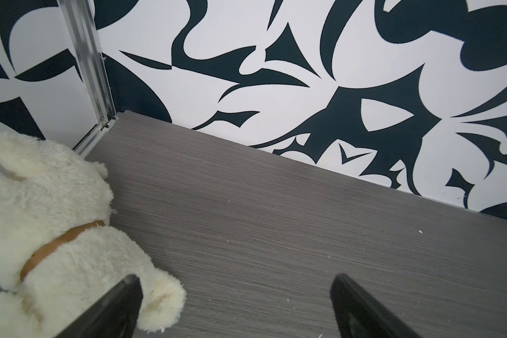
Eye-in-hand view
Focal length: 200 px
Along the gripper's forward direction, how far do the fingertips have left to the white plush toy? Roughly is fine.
92 mm

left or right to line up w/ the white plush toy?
left

